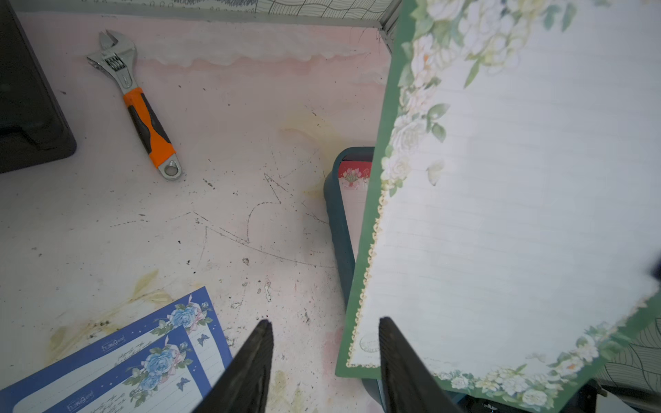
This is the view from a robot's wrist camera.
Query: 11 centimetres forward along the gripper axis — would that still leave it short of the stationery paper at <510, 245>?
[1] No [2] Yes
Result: [1]
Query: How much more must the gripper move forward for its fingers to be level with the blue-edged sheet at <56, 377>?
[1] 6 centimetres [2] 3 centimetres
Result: [1]
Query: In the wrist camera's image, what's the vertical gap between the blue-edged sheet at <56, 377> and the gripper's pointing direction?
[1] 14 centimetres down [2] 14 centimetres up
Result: [1]
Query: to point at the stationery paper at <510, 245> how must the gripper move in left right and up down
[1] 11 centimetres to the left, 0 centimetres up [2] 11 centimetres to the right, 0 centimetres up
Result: [2]
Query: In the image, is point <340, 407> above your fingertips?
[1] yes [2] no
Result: [2]
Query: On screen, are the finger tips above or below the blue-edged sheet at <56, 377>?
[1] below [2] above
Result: [2]
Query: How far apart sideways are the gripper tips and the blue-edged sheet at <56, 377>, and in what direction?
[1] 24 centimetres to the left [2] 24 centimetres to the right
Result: [1]
